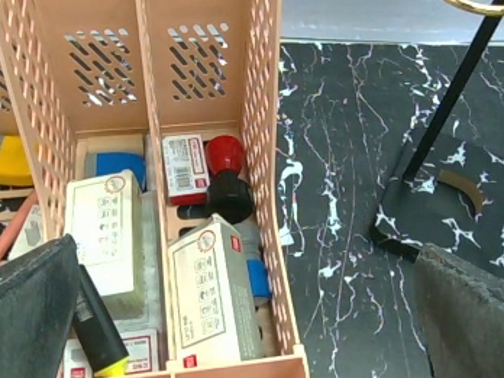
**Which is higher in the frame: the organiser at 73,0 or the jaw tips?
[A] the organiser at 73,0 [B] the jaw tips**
[A] the organiser at 73,0

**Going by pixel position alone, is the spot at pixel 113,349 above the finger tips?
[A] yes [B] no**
[B] no

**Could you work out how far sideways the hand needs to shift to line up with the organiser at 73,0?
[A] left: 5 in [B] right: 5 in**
[A] left: 5 in

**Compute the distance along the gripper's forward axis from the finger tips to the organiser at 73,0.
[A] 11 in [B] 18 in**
[A] 11 in

